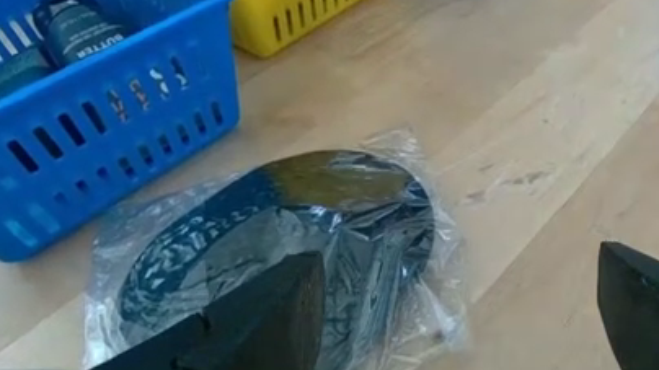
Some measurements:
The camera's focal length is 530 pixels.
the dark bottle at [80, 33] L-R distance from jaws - 5.8 in to the left
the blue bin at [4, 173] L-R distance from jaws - 4.9 in to the left
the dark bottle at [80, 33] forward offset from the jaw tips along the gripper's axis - 5.0 in
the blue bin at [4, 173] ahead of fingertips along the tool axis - 1.6 in
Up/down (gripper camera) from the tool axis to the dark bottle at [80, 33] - up
